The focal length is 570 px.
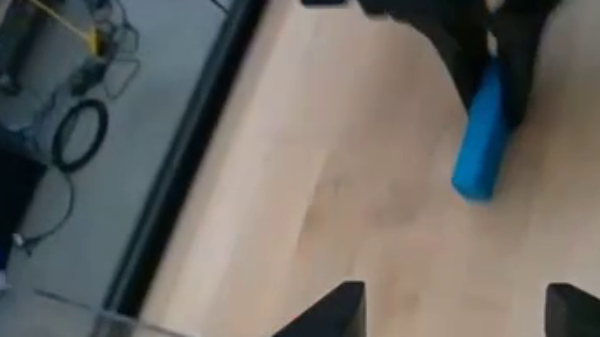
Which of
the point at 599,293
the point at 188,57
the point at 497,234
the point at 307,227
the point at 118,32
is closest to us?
the point at 599,293

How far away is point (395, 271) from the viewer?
0.30 meters

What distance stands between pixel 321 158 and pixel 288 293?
0.289ft

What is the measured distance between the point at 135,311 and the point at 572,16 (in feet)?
1.10

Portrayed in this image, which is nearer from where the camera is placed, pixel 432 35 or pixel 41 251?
pixel 432 35

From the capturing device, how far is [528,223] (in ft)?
0.87

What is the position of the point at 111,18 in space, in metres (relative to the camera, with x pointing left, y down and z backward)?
(0.774, -0.625, -2.635)

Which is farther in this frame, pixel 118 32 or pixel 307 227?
pixel 118 32

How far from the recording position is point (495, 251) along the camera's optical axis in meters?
0.27

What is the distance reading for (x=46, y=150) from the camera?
247.2cm

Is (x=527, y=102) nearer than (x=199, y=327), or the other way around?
(x=527, y=102)

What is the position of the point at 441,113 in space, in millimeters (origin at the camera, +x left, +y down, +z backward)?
(-83, -32, -326)

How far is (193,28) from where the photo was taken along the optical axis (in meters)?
2.23

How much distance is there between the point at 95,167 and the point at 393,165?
79.72 inches

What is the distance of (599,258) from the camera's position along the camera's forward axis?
0.777 feet

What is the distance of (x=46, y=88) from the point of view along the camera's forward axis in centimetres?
267.7

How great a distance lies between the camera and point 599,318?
0.258 ft

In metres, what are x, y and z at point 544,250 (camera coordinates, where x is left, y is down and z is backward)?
(-0.117, 0.039, -0.254)

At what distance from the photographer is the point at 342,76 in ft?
1.28

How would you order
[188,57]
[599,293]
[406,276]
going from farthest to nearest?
[188,57] → [406,276] → [599,293]

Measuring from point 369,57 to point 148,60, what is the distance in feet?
6.72

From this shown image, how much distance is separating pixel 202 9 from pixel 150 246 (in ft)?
6.42

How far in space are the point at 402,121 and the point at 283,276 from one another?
117 mm
